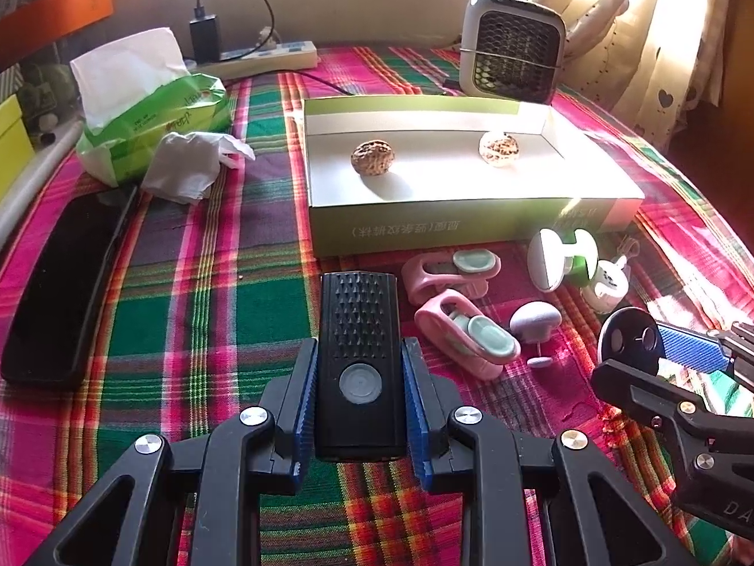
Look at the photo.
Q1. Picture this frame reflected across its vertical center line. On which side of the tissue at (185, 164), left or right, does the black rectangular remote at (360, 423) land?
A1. Left.

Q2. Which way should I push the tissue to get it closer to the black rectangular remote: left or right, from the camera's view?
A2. Right.

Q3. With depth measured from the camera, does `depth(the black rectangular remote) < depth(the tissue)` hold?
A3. Yes.

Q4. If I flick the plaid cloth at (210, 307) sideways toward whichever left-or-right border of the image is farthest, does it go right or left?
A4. Right.

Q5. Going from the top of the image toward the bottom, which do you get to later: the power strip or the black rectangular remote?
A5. The black rectangular remote.

